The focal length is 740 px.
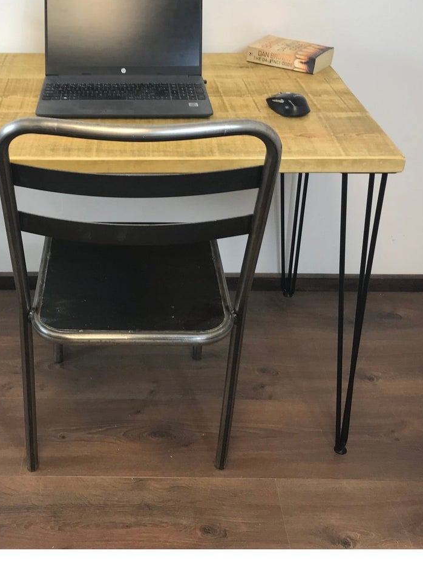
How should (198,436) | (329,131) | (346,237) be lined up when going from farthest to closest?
(346,237) → (198,436) → (329,131)

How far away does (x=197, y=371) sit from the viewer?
196 centimetres

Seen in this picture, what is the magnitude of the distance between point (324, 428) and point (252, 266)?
2.07ft

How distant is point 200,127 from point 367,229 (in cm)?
64

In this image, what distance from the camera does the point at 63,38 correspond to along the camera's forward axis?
164 cm

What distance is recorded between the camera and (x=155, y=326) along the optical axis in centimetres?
142

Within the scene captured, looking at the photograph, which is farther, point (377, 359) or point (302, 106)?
point (377, 359)

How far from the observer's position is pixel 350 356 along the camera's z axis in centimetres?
194

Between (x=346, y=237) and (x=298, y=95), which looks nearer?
(x=298, y=95)

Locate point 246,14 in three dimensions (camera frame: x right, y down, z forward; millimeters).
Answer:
(91, -679, 1860)

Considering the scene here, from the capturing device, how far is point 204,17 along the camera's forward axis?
1.86 metres

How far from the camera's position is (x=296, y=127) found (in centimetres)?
151

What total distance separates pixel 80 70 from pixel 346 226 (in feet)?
2.79

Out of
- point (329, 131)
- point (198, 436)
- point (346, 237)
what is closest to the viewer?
point (329, 131)

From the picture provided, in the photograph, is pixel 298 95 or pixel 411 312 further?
pixel 411 312

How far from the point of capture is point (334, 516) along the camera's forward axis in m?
1.62

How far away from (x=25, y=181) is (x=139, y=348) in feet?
3.00

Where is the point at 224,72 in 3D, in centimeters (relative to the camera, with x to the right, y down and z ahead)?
(3, -50, 176)

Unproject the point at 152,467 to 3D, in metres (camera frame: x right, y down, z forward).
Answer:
(-0.13, 0.41, 1.67)

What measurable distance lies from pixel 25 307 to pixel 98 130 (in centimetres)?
49

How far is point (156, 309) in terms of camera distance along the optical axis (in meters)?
1.46

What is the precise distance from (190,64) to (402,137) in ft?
2.32

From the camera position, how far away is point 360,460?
68.9 inches
